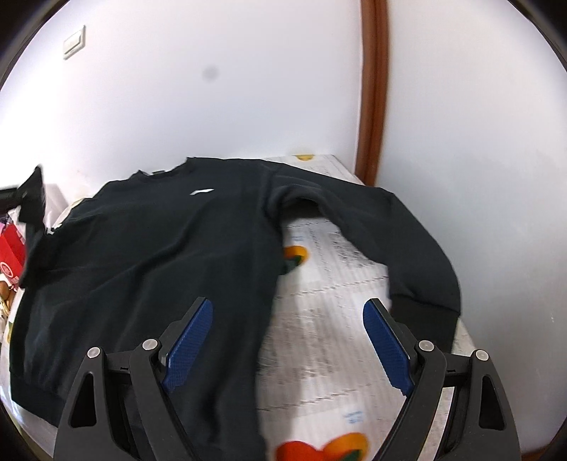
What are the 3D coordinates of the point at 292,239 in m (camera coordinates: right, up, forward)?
(0.006, 0.001, 0.305)

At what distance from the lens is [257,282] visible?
0.673 feet

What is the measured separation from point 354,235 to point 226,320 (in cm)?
19.2

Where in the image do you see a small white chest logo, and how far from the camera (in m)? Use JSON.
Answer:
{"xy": [202, 191], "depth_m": 0.410}

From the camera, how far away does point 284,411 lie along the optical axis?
14.6 cm

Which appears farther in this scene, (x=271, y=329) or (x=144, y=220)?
(x=144, y=220)

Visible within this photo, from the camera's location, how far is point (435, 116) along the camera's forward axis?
295 mm

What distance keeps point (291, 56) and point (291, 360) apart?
1.892 feet

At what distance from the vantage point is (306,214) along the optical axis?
0.35 meters

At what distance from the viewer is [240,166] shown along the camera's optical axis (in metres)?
0.47

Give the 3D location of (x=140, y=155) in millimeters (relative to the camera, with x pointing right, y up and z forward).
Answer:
(-396, 229, 459)

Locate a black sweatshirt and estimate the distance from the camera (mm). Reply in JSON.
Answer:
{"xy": [149, 248], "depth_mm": 284}

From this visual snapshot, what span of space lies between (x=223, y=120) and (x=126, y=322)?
0.47 metres

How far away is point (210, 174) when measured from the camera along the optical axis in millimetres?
459

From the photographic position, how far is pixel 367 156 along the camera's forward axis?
0.54 metres

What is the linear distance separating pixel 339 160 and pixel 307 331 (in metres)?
0.51

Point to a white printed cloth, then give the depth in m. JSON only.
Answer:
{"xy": [329, 284], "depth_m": 0.248}

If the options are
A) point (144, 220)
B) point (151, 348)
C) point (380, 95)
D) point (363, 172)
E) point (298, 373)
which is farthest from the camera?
point (363, 172)

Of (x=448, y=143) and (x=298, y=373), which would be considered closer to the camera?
(x=298, y=373)

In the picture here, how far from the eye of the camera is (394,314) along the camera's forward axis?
0.20 m
